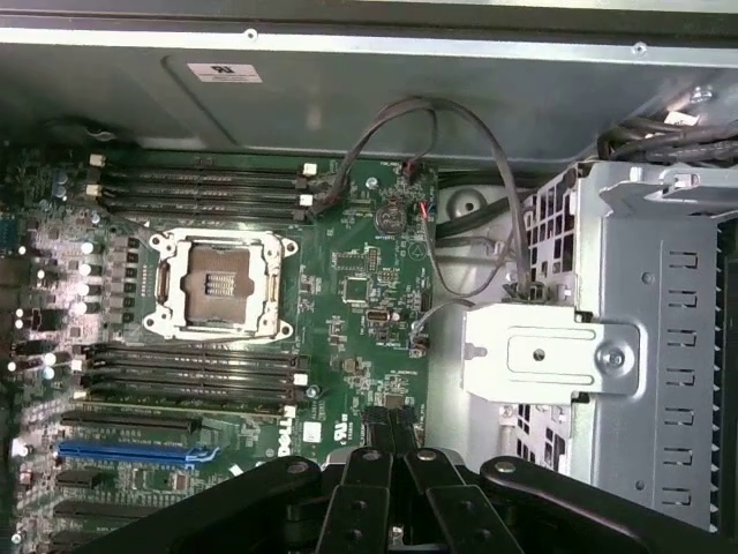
Which of these two is further from the camera: the point at column 637, row 177, the point at column 537, row 353? The point at column 537, row 353.
So how far is the point at column 536, row 397 from the point at column 209, row 496? 0.177 m.
Where along the depth axis is the point at column 536, row 397, counting from the camera? 0.222 m.
I need to know: is the point at column 209, row 496 over 0.2 m from the camera? No.
In this image, which is closer: the point at column 376, row 64 or the point at column 208, row 358? The point at column 376, row 64.
Work out how far the point at column 376, row 64 is from the point at column 537, row 353. 0.153 m.
